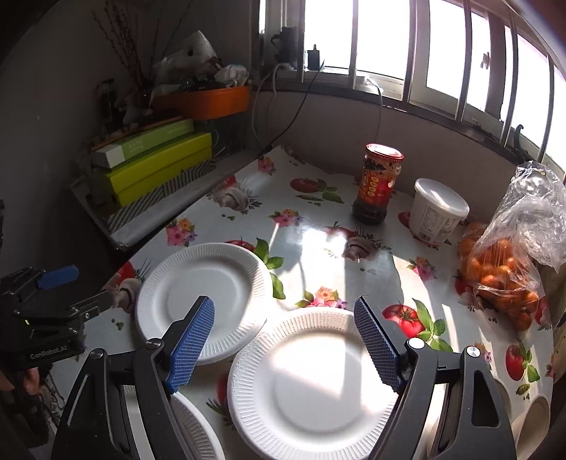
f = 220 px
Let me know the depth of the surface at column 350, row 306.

0.248 m

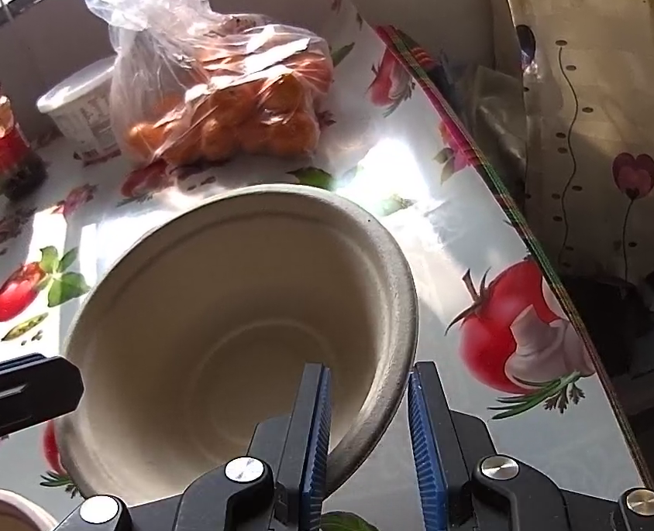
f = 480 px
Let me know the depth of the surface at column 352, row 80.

0.428 m

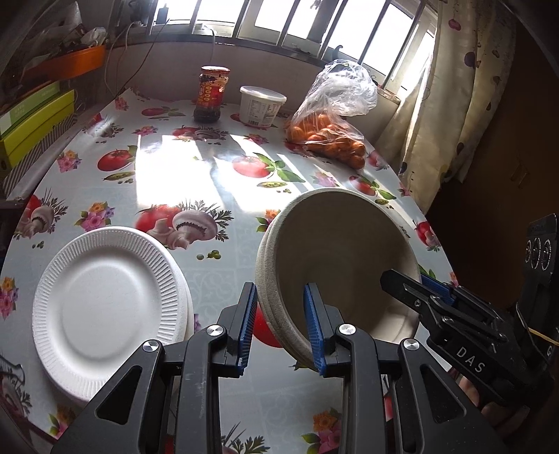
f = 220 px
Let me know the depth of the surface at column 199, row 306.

0.184 m

